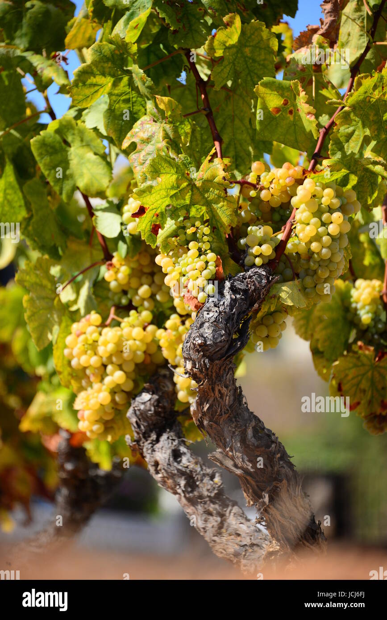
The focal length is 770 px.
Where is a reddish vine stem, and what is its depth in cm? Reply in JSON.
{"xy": [205, 104], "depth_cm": 96.0}
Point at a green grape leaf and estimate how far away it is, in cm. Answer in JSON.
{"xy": [186, 196], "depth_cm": 86.4}
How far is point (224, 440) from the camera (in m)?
0.89
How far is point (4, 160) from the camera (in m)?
1.15
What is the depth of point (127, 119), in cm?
96.1
